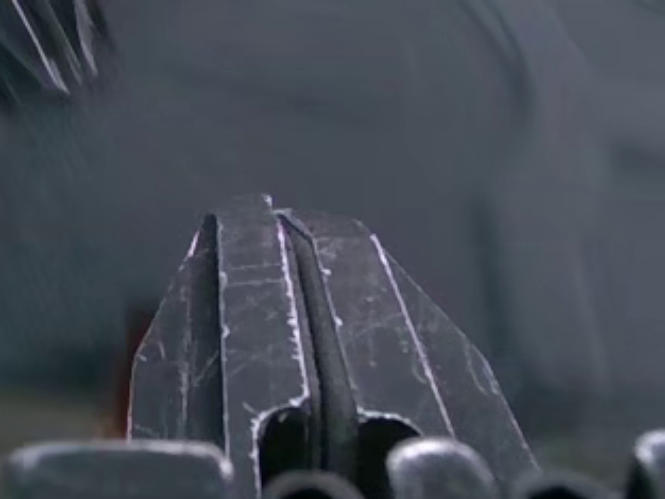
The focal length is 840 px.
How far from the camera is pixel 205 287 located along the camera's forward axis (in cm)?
7.5

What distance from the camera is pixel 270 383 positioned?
0.210 feet

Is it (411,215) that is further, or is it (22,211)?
(411,215)

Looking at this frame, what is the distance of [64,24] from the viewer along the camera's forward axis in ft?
0.445

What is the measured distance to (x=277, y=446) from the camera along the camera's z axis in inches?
2.47

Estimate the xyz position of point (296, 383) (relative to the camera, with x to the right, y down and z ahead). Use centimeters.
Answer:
(-0.3, 1.0, 6.4)

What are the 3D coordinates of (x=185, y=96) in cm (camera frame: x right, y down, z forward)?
(-2.7, -2.8, 15.2)

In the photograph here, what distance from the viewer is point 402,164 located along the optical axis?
169 millimetres

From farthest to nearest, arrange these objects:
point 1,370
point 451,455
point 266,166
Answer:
point 266,166 > point 1,370 > point 451,455

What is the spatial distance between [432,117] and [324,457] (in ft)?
0.403

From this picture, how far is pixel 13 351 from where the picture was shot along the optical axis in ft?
0.402

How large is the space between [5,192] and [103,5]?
0.147ft

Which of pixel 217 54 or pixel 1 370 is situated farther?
pixel 217 54

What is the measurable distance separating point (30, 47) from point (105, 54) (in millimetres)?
18

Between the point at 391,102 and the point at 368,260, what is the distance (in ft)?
0.333

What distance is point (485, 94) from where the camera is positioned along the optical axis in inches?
7.45

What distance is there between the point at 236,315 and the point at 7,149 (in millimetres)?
77

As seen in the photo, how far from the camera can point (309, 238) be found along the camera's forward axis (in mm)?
82

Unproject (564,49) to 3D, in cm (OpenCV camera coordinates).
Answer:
(5.5, -4.9, 21.0)

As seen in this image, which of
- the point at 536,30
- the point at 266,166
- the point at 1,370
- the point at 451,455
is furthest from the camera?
the point at 536,30

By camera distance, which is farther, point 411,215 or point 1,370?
point 411,215

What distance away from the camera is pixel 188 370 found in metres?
0.066

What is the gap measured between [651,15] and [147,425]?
8.40 inches
